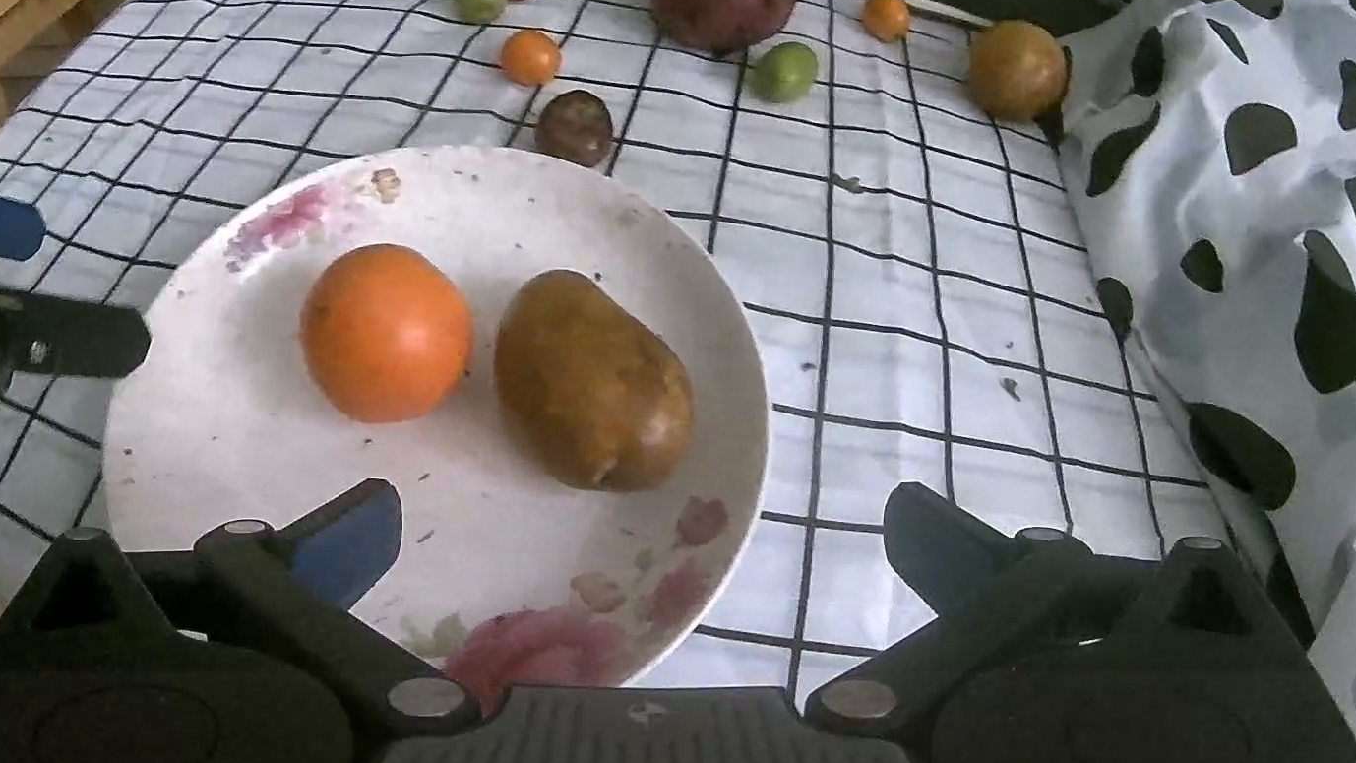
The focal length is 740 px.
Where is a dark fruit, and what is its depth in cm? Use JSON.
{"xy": [574, 127], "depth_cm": 29.3}
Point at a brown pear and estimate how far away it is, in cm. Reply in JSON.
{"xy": [593, 380], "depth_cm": 19.2}
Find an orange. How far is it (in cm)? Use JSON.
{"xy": [387, 331], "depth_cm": 18.7}
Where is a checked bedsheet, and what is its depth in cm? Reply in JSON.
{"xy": [901, 235], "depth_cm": 29.4}
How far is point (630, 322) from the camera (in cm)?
21.0
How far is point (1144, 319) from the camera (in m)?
0.27
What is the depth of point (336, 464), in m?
0.21
